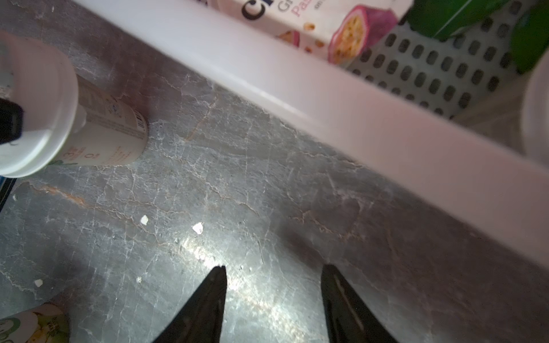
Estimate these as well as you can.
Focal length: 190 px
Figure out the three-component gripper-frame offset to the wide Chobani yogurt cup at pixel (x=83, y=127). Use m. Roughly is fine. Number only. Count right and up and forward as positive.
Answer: -0.11, 0.06, 0.05
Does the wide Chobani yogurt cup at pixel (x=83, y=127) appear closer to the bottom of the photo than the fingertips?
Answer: no
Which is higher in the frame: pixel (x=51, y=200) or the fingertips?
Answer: pixel (x=51, y=200)
